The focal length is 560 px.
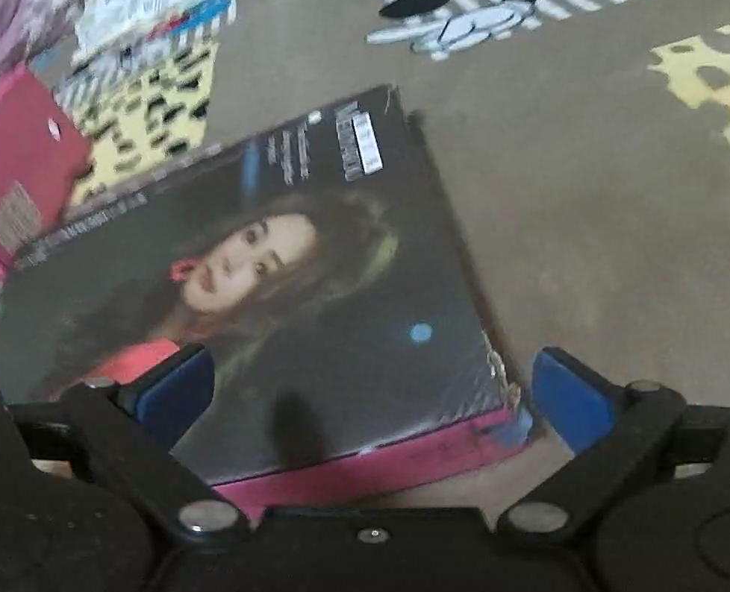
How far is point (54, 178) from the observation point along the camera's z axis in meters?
0.412

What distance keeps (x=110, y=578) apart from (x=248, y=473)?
5.05 inches

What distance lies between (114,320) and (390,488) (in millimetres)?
151

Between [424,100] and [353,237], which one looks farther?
[424,100]

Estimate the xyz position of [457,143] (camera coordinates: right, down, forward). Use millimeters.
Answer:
(49, -81, 286)

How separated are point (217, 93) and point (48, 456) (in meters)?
0.421

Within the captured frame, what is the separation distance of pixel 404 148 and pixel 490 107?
0.083m

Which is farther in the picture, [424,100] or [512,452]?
[424,100]

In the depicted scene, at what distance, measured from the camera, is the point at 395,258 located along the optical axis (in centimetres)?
20.8

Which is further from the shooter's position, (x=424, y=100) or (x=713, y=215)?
(x=424, y=100)

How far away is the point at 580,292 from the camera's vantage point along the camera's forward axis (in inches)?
8.01

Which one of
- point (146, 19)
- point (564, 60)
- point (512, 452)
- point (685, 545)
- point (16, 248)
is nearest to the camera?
point (685, 545)

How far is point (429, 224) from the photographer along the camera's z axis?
0.211 metres

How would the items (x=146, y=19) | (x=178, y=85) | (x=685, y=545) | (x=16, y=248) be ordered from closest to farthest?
1. (x=685, y=545)
2. (x=16, y=248)
3. (x=178, y=85)
4. (x=146, y=19)

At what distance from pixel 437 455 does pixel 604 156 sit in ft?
0.539

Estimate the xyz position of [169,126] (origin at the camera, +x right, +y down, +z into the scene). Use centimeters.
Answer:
(-16.7, -14.0, 43.6)

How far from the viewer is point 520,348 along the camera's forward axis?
0.653 feet

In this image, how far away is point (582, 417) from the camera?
10.3 centimetres

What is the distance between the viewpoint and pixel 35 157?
394mm

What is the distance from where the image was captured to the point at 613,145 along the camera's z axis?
24.3cm

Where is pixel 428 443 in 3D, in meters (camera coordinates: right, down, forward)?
(0.019, 0.044, 0.162)

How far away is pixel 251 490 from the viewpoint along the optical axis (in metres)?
0.173

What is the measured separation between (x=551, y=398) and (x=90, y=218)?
0.975 feet
